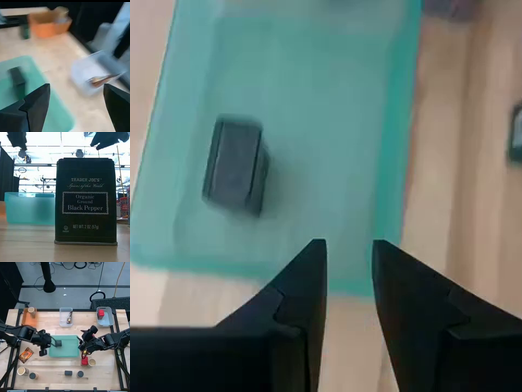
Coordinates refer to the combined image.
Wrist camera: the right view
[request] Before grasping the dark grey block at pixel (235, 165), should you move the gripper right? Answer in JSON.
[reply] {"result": false}
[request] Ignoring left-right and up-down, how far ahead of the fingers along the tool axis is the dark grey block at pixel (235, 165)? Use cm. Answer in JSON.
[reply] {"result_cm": 12.4}
